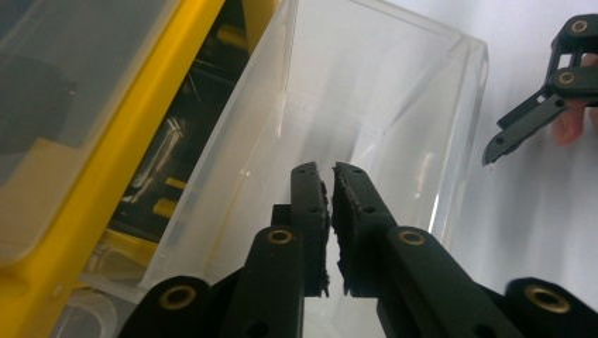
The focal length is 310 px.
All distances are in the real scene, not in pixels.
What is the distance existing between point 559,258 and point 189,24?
9.71 inches

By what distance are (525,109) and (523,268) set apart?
0.110 meters

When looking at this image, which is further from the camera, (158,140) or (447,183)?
(447,183)

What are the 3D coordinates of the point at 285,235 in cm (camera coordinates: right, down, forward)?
(-0.3, 1.5, 6.8)

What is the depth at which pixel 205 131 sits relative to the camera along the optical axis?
0.184 m

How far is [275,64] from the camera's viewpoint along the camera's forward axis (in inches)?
5.87

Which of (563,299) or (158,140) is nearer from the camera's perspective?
(563,299)

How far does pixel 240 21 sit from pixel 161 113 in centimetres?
9.8

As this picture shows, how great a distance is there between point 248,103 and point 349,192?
0.064 meters

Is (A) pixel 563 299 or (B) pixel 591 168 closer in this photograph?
(A) pixel 563 299

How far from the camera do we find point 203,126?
185 millimetres

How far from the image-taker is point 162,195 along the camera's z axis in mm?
169

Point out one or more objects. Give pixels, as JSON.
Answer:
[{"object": "clear plastic drawer", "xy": [395, 106]}]

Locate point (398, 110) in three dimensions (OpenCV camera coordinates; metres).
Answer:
(0.057, -0.034, 0.176)

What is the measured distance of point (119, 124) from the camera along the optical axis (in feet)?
0.246

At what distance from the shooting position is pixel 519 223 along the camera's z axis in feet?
0.656

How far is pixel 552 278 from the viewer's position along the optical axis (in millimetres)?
191

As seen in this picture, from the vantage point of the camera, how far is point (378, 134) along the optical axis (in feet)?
0.688
